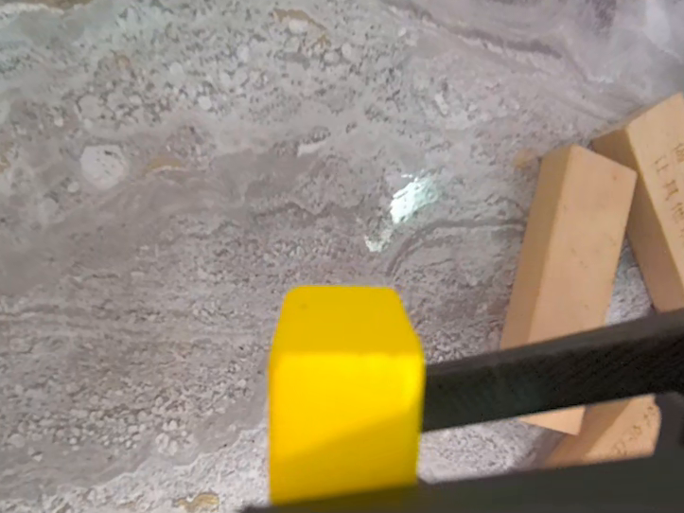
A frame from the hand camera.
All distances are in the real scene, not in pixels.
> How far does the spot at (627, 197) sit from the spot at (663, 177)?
0.6 in.
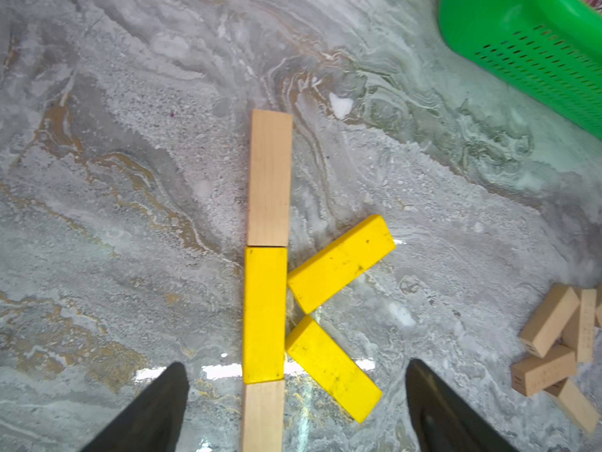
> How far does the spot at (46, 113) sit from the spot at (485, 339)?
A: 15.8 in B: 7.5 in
A
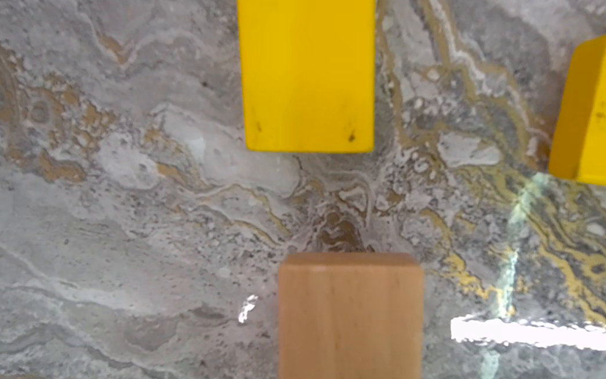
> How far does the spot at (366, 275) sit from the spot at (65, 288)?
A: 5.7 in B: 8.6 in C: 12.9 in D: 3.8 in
D
